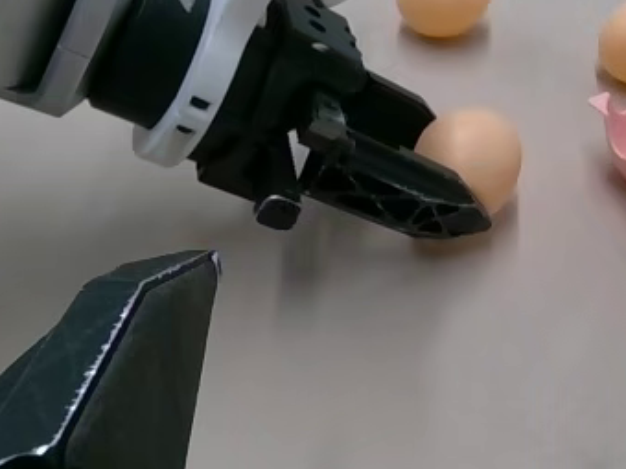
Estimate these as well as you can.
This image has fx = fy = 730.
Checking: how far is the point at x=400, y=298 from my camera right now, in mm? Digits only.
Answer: 253
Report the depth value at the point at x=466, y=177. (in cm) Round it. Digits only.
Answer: 25
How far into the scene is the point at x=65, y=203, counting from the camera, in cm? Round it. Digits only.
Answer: 28
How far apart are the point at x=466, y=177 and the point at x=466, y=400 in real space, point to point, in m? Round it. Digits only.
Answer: 0.08
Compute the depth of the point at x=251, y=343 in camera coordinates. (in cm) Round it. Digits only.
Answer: 24
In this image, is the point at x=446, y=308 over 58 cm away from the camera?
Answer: No.
